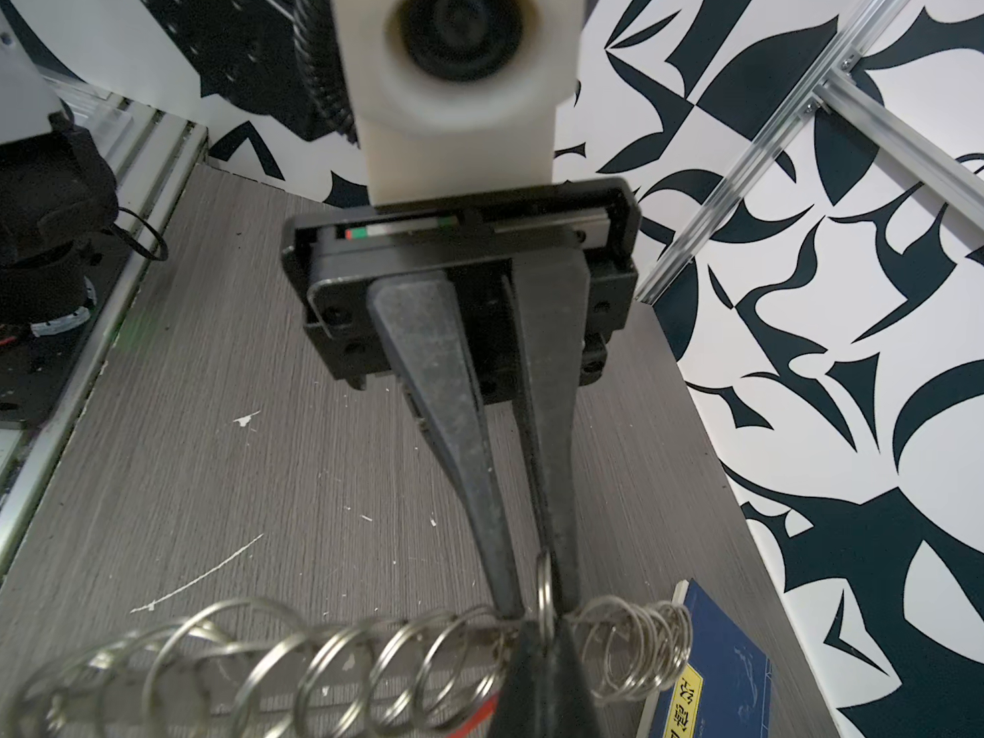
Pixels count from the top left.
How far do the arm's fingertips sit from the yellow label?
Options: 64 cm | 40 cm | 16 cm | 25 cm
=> 40 cm
